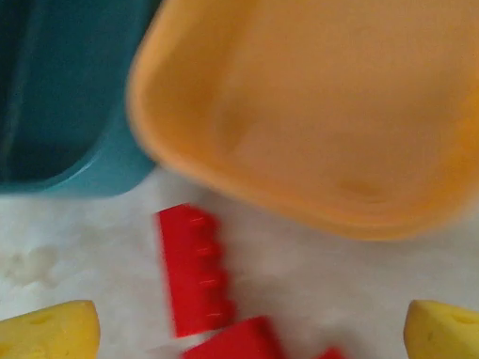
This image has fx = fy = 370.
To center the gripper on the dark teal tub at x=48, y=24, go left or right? left
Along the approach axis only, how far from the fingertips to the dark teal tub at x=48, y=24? 0.257 m
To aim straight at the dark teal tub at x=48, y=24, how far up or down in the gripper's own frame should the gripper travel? up 0.056 m
